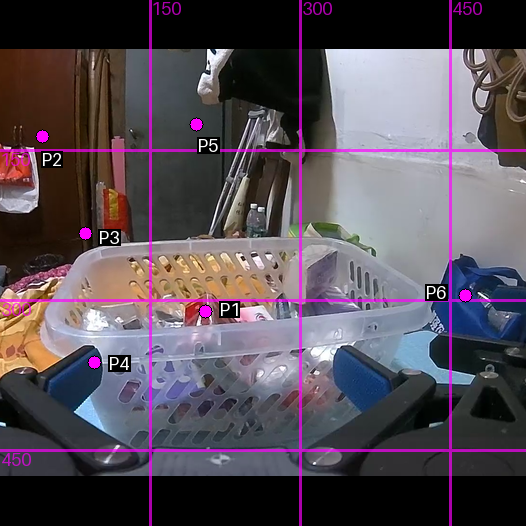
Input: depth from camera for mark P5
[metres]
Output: 2.50 meters
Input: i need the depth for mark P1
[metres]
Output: 0.24 meters
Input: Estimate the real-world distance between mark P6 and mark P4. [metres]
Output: 0.74 meters
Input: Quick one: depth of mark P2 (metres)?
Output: 1.84 meters
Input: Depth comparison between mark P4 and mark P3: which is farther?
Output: Mark P3
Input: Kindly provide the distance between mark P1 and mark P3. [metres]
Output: 2.29 meters
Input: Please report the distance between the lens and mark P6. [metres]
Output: 0.66 meters
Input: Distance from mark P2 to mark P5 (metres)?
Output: 1.13 meters
